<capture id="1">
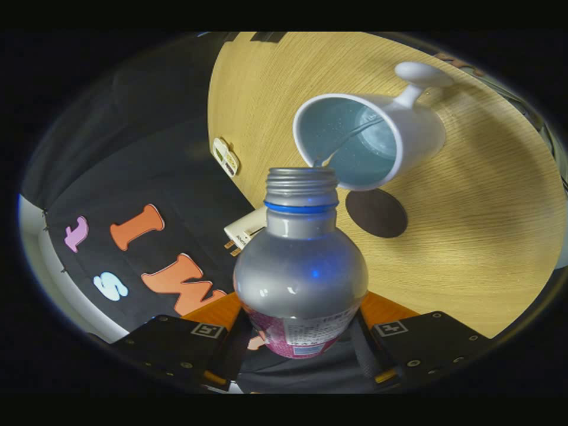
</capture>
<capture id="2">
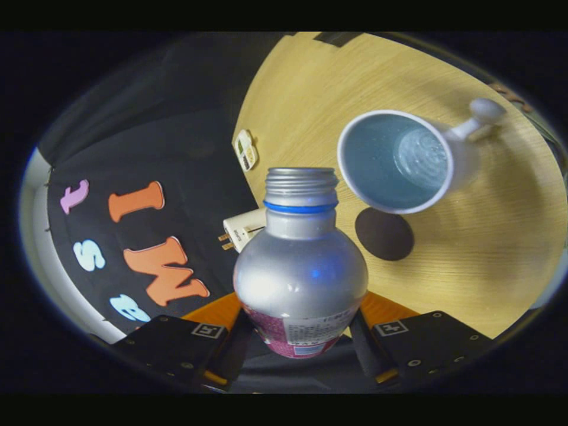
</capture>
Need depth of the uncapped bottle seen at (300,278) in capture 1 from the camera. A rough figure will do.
Roughly 7cm from the viewpoint.
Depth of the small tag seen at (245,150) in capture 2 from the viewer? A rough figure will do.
Estimated at 42cm.
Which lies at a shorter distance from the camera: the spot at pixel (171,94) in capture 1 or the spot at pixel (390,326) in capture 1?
Pretty sure it's the spot at pixel (390,326) in capture 1.
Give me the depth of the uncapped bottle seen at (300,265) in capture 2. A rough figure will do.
I'd estimate 8cm.
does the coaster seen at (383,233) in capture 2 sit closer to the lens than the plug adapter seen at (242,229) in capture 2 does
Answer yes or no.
yes
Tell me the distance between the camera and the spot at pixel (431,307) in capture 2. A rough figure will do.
The depth is 15cm.
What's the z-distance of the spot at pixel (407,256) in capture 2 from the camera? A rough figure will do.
I'd estimate 17cm.
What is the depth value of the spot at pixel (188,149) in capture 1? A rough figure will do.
Approximately 61cm.
